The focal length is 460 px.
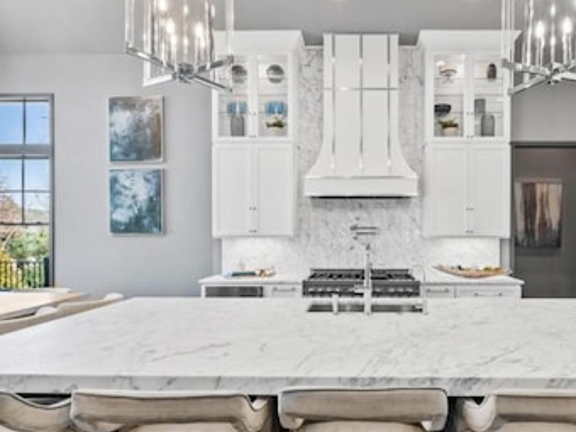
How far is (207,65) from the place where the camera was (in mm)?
1999

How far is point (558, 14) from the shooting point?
384cm

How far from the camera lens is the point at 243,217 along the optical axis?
469 centimetres

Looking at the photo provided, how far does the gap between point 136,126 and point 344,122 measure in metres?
2.29

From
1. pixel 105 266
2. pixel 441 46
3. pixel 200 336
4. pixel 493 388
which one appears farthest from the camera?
pixel 105 266

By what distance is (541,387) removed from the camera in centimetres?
121

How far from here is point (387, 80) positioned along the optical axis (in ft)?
14.8

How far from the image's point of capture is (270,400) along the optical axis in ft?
4.99

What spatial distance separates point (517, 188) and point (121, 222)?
4323mm

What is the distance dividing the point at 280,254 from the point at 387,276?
125cm

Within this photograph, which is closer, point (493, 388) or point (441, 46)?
point (493, 388)

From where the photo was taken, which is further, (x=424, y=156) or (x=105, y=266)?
(x=105, y=266)

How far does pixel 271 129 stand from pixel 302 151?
38 centimetres

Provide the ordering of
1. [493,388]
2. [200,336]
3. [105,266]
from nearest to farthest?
[493,388] → [200,336] → [105,266]

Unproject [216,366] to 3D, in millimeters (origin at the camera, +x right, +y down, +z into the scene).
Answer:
(-212, 472, 1478)

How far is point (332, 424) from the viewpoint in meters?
1.43

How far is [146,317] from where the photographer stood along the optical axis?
2348 mm

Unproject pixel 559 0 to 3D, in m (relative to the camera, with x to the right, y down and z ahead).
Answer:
(2.33, -1.85, 3.70)

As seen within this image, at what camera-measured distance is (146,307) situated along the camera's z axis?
264 centimetres

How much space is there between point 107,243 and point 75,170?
2.81ft

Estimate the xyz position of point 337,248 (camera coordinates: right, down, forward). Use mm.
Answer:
(553, 344, 4826)

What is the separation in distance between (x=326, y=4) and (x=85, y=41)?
268 cm

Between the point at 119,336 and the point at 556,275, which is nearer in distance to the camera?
the point at 119,336
